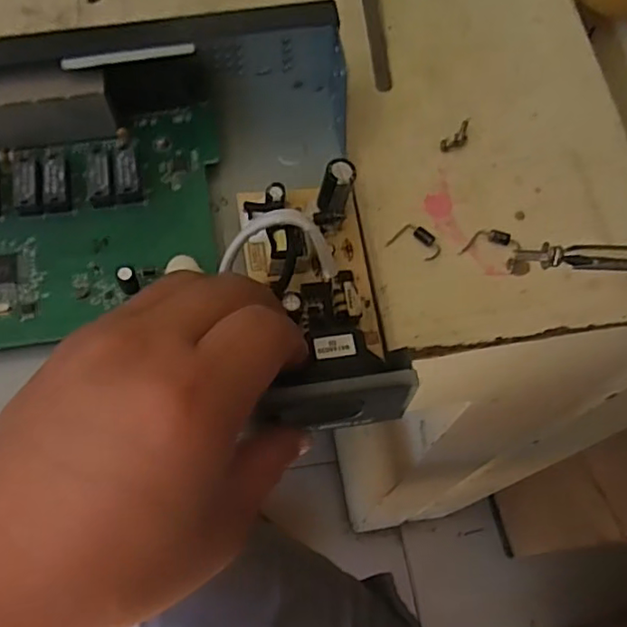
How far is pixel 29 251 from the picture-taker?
0.835ft

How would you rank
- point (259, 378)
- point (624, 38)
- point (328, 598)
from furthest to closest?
point (328, 598) > point (624, 38) > point (259, 378)

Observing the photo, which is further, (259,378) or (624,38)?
(624,38)

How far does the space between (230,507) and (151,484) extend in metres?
0.034

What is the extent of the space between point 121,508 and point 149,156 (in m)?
0.186

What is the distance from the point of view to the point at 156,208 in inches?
10.53

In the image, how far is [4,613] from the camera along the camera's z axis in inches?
5.04

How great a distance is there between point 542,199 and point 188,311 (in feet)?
0.624

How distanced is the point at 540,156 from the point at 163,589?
0.833ft

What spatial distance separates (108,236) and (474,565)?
2.928 ft

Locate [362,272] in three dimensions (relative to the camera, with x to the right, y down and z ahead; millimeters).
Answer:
(20, -14, 259)

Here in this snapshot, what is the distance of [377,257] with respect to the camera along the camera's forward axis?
0.889 ft

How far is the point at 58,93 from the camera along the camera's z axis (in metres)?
0.260

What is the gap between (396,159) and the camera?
0.294 meters

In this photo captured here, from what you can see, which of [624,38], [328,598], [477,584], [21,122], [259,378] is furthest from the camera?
[477,584]

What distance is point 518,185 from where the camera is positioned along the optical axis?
28.9cm

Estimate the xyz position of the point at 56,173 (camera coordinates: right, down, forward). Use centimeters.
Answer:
(-11.1, -5.7, 26.4)

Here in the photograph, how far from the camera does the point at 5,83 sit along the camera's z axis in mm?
258

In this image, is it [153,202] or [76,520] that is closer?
[76,520]

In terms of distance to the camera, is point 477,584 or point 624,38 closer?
point 624,38

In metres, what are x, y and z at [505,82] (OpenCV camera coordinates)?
(0.092, -0.107, 0.313)

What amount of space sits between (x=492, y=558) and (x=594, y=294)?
2.645 ft

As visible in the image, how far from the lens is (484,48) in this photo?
323 millimetres
